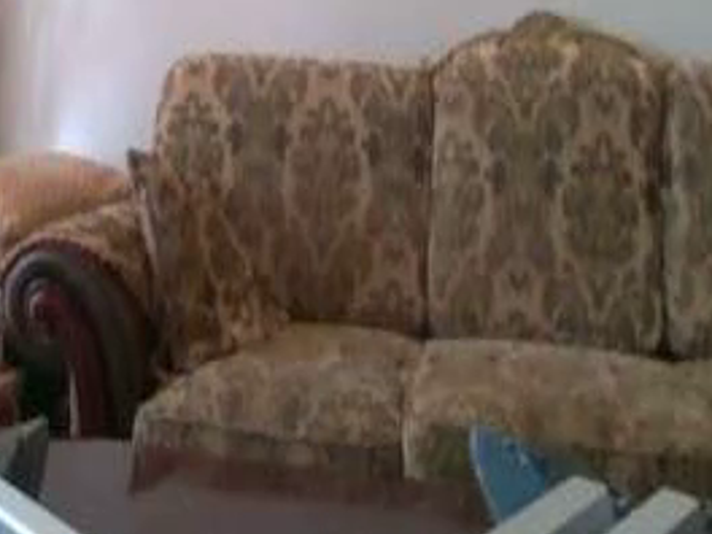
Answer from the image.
- pixel (430, 238) depth (from camera): 2.3 m.
- pixel (206, 9) depth from viewpoint: 2.6 m.
- estimated depth of pixel (397, 497): 1.3 m.
